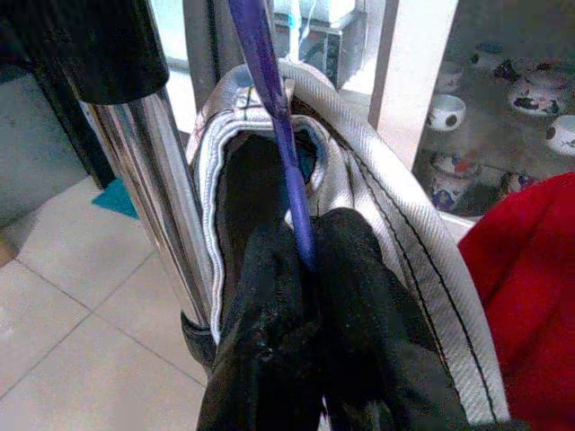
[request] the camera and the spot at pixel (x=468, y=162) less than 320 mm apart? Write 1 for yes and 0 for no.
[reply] 0
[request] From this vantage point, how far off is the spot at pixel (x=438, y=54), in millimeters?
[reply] It's roughly 409 mm from the lens.
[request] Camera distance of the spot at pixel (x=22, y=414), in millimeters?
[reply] 831 mm.
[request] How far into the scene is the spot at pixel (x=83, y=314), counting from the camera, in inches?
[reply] Estimated at 39 in.
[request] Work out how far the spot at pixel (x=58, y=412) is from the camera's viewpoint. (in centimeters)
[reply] 83 cm or so.
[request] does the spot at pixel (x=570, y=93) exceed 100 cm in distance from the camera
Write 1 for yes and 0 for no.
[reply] 0
